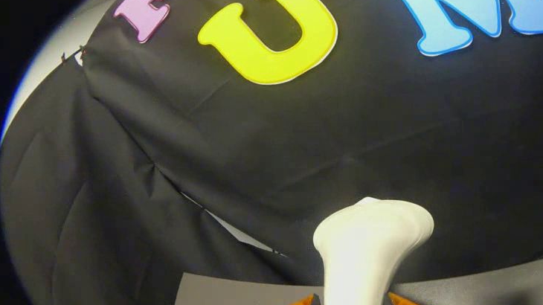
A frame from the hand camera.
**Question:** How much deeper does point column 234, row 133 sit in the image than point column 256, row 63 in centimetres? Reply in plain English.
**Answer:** Approximately 13.8 centimeters.

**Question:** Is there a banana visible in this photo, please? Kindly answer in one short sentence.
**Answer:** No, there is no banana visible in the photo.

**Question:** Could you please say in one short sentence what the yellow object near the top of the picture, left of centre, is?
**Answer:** It is a yellow letter that looks like a U.

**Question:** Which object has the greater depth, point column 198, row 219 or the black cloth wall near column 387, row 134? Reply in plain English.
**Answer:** Point column 198, row 219, by depth.

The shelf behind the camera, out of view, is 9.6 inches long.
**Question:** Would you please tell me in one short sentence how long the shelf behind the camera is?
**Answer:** The shelf behind the camera is 9.6 inches long.

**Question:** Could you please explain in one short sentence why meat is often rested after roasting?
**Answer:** Resting helps the meat hold on to its juices when it is cut.

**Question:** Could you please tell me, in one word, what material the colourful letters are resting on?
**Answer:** Fabric

